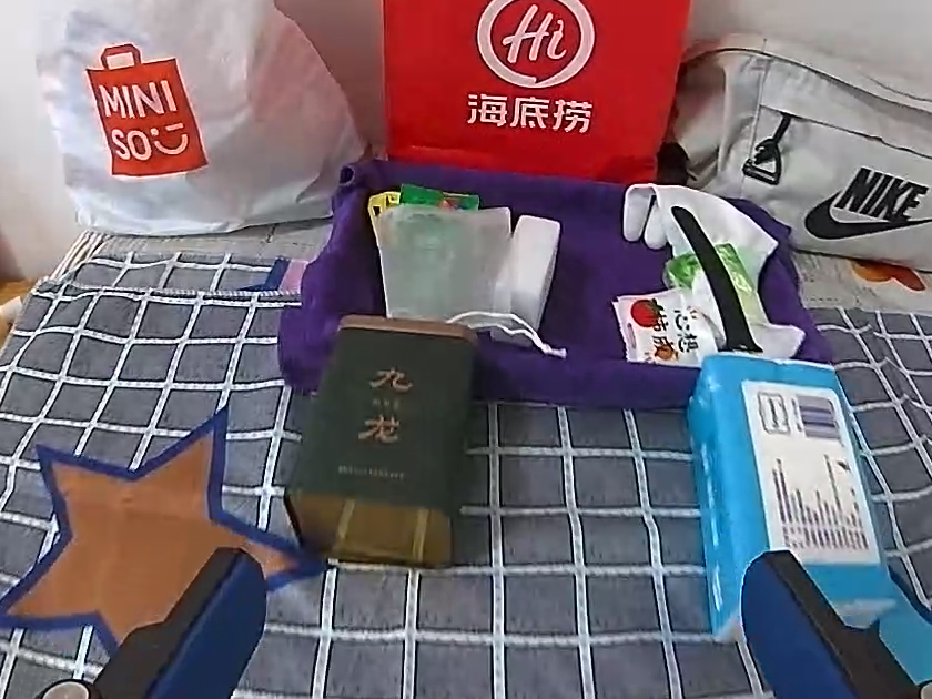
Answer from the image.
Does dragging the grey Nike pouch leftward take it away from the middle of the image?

no

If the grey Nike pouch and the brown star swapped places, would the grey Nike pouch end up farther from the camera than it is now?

no

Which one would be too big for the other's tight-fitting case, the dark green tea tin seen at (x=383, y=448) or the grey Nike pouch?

the grey Nike pouch

